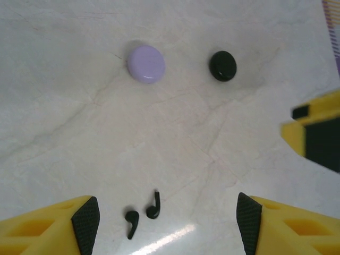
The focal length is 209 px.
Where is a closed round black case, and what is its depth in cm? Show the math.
Location: (223, 65)
Edges: (212, 55), (233, 77)
Apparent size = sqrt((233 - 212)^2 + (77 - 55)^2) = 30 px
Actual size: about 4.8 cm
Depth = focal length * actual size / apparent size = 209 * 4.8 / 30 = 33.4 cm
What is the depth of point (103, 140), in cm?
24.4
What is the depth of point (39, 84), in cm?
22.0
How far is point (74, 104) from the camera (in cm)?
23.4
